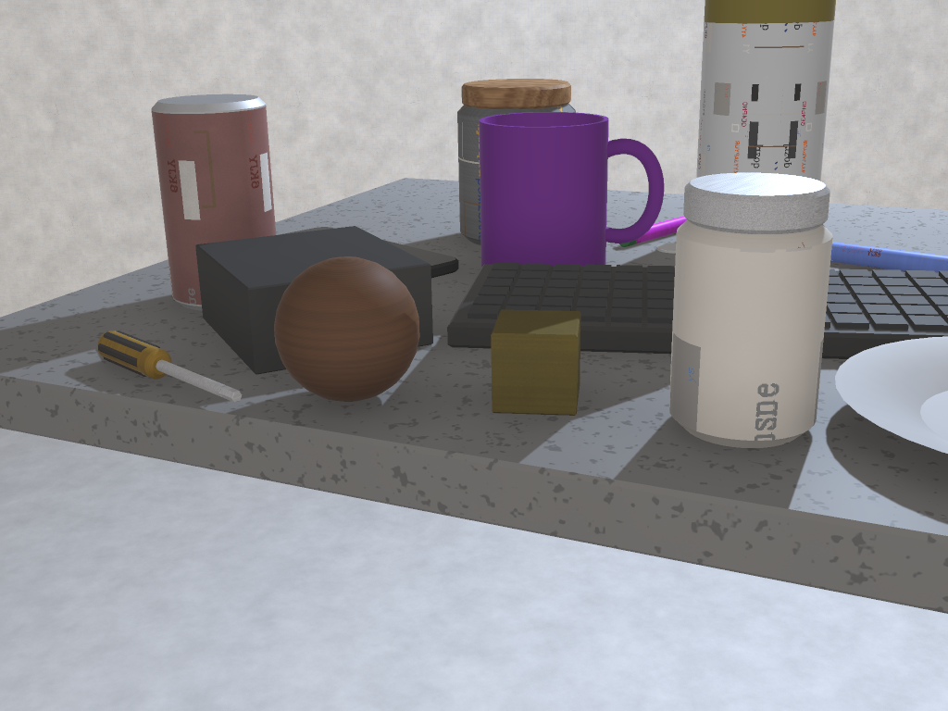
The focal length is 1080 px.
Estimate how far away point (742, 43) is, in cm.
72.7
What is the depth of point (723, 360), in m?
0.433
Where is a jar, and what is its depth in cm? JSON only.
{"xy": [750, 307], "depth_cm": 42.2}
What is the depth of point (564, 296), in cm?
60.8
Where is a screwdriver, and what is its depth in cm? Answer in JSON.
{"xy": [155, 363], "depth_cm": 53.2}
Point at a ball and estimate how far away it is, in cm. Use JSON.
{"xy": [346, 329], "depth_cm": 46.8}
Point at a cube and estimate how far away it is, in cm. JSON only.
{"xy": [536, 362], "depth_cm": 47.8}
